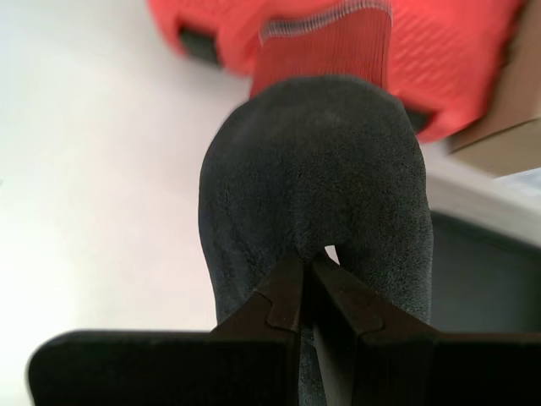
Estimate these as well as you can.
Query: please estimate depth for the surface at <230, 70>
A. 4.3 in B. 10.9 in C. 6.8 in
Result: B
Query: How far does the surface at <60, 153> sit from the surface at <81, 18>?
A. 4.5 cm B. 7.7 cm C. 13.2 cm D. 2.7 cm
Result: C
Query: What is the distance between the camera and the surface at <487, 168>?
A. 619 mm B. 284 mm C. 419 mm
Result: B
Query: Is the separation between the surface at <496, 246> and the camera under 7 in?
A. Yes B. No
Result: B
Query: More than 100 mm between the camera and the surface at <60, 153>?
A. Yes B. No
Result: A
